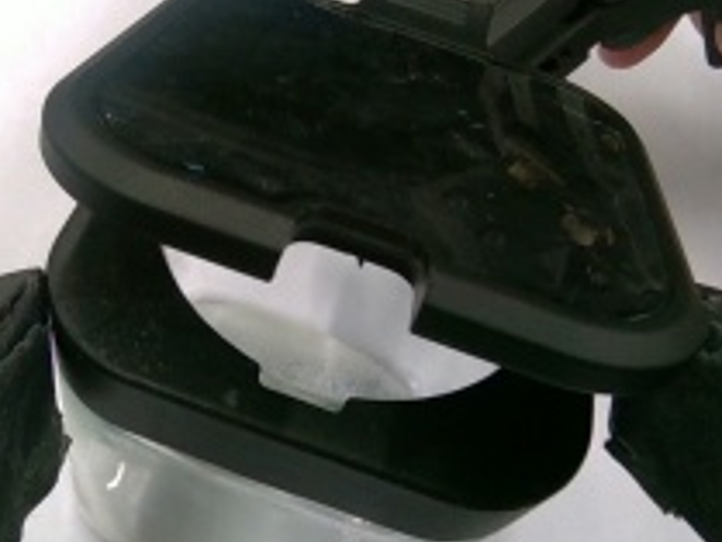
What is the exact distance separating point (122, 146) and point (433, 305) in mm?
35

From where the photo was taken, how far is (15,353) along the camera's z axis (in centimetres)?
7.7

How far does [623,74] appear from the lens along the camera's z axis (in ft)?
1.008

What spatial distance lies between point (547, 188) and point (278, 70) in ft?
0.115

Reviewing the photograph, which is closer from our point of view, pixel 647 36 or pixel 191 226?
pixel 191 226

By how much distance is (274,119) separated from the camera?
8.5cm

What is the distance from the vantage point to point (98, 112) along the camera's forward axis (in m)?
0.078

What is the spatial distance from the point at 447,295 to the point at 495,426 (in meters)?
0.024

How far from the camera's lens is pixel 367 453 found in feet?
0.303

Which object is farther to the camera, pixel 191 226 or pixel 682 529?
pixel 682 529

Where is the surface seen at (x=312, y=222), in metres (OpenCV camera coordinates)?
(-0.005, -0.005, 0.075)

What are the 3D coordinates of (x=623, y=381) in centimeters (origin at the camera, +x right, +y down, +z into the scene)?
(2.6, 1.1, 7.8)

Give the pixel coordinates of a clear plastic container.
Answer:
(253, 526)

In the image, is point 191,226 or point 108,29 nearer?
point 191,226

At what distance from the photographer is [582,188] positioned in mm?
93

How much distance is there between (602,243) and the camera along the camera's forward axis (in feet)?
0.285

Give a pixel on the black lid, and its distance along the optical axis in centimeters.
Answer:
(357,150), 8.5 centimeters

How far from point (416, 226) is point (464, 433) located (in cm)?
3.3

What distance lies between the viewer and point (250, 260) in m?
0.074
